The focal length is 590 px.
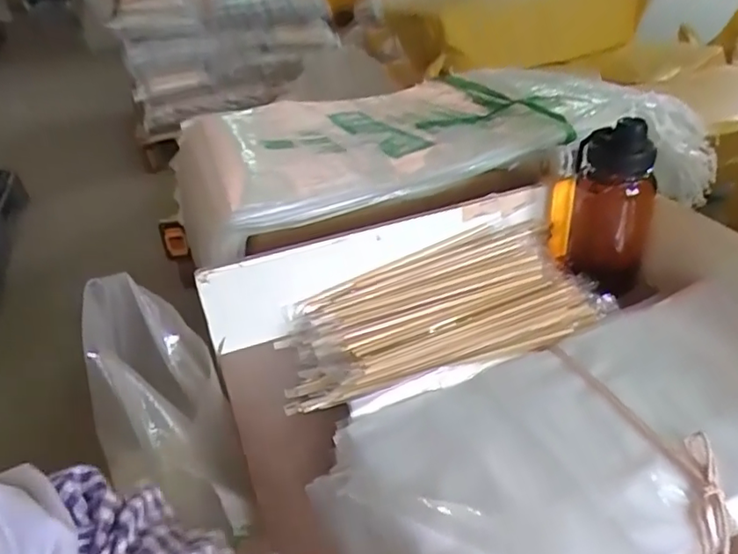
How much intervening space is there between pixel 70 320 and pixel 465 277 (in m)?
1.557

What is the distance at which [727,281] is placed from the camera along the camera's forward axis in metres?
0.592

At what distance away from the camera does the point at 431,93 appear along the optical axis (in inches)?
37.83

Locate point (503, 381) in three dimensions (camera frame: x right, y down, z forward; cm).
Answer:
(12.4, 9.5, 53.7)

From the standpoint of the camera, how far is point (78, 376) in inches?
70.34

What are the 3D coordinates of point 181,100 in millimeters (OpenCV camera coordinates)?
(-630, -591, 1966)

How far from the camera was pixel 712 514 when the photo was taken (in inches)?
16.37

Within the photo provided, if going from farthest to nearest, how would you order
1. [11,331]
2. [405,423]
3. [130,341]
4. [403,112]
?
1. [11,331]
2. [403,112]
3. [130,341]
4. [405,423]

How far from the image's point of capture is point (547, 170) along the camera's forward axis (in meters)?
0.893

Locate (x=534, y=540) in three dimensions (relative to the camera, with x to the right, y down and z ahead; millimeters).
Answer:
(111, 176, 393)

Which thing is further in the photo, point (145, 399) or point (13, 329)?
point (13, 329)

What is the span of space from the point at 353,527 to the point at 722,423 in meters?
0.316

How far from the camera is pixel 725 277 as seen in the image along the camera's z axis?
1.953 ft

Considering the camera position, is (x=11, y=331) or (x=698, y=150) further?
(x=11, y=331)

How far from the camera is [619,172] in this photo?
645mm

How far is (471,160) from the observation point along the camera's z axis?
0.724m

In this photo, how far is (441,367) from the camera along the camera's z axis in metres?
0.557

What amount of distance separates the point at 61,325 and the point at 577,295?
1652 millimetres

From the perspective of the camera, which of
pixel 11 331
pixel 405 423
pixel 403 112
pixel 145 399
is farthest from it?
pixel 11 331

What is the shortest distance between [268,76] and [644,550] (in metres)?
1.883

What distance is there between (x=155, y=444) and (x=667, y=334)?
51.5 cm

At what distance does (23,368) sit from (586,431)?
1749mm

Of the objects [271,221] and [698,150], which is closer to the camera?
[271,221]
